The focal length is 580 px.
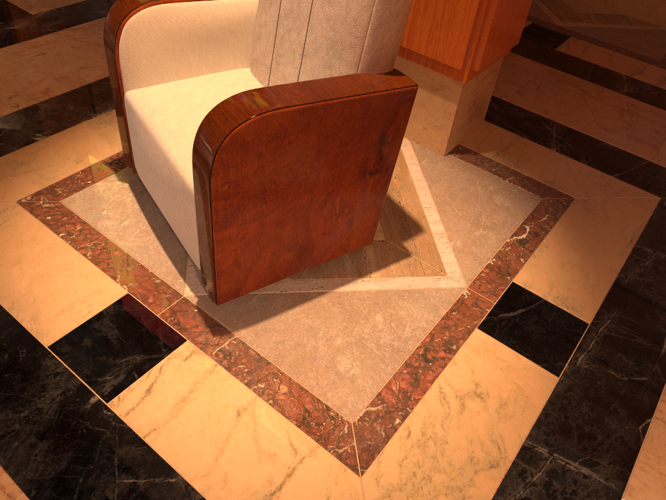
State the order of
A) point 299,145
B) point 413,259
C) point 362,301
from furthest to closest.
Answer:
point 413,259 > point 362,301 > point 299,145

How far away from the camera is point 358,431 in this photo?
1.34 metres

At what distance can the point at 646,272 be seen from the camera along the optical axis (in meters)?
1.85

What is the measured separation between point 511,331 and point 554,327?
0.13 m

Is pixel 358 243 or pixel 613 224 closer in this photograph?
pixel 358 243

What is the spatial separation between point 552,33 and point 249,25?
215cm

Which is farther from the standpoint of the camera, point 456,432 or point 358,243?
point 358,243

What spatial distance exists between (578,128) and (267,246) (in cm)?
165

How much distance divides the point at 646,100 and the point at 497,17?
129cm

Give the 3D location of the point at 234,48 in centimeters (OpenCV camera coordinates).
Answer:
(-31, -55, 179)

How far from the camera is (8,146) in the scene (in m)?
2.02

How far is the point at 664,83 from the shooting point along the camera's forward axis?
2898 mm

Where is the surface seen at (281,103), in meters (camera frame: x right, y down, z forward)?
(-0.11, -0.27, 1.25)

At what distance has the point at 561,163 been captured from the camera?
2.27 m

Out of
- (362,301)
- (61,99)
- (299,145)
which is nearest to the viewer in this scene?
(299,145)

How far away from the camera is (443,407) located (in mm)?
1413

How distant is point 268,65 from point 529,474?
1.28m

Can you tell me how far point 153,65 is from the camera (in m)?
1.67

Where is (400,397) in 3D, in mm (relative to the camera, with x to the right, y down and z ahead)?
(168, 420, 1422)

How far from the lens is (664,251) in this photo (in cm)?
193

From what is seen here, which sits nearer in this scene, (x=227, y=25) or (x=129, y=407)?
(x=129, y=407)

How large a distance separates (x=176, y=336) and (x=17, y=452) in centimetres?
42

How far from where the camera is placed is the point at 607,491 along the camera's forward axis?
129cm
